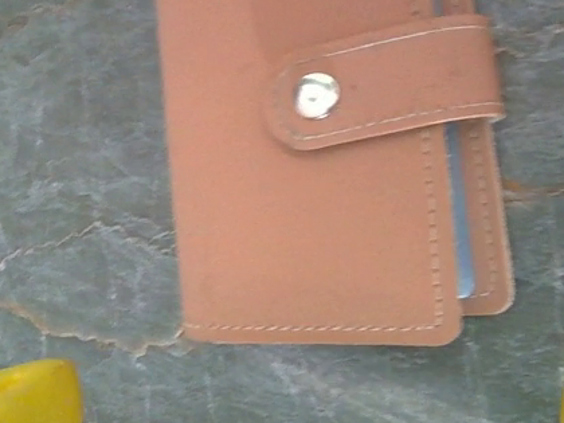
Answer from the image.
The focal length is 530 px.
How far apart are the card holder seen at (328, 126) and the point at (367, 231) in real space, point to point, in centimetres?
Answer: 2.3 centimetres
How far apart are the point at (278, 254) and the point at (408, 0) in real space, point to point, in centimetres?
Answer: 6.1 centimetres
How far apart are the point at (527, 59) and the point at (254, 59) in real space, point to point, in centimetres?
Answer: 6.1 centimetres
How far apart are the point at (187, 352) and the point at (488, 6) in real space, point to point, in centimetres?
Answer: 12.3 centimetres
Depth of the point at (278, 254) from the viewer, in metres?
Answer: 0.117 metres
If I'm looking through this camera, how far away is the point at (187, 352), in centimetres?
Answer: 15.7 centimetres
